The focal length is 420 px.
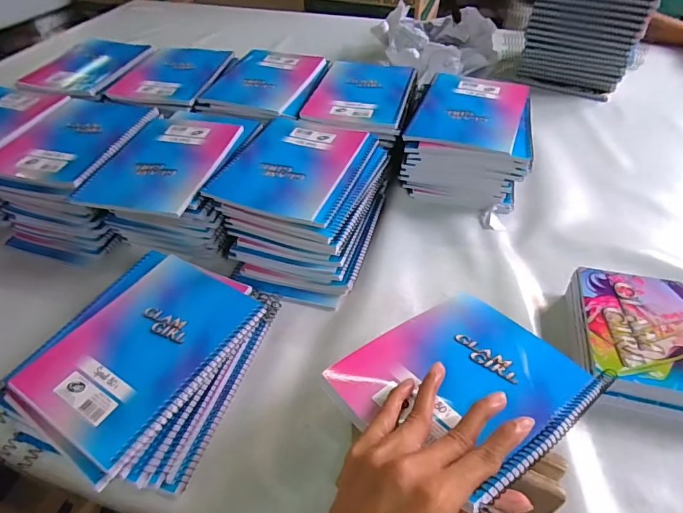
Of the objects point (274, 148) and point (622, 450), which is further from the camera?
point (274, 148)

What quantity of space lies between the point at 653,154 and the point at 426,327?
2.116 feet

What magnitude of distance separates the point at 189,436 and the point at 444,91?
0.604 meters

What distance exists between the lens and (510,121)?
59.8 cm

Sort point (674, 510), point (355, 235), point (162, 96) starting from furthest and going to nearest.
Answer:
point (162, 96)
point (355, 235)
point (674, 510)

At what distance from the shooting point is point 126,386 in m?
0.391

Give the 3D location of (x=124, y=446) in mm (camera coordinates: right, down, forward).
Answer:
(-182, 159, 351)

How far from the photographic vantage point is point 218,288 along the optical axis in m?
0.475

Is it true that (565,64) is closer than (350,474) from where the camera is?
No

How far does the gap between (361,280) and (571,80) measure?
0.704 m

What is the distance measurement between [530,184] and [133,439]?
0.635 meters

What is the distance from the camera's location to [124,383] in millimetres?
392

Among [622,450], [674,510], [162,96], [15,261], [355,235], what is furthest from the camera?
[162,96]

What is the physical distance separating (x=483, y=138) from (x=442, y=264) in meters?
0.182

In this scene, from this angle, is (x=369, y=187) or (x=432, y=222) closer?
(x=369, y=187)

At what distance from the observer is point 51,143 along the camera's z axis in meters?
0.592

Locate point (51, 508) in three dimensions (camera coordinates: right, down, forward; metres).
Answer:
(-0.466, 0.404, 0.672)

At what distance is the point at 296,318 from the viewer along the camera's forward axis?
0.512m

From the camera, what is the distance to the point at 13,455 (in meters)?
0.401

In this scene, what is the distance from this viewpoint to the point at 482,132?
22.91 inches

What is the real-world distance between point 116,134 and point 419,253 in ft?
1.558

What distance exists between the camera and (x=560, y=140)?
0.749m

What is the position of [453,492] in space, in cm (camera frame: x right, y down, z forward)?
(6.3, 13.2, 23.5)
